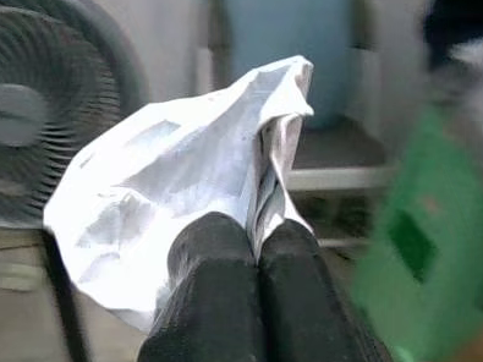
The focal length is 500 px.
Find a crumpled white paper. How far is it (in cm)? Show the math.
Position in the image: (185, 176)
Opposite edges: (67, 271), (310, 108)
Size in pixels = √((310 - 67)² + (271 - 108)²) = 293 px
Real size ≈ 6.7 cm
Depth = focal length × real size / size in pixels = 500 × 6.7 / 293 = 11.4 cm
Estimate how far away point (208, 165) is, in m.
0.116
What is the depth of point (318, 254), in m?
0.080
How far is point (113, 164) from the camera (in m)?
0.123
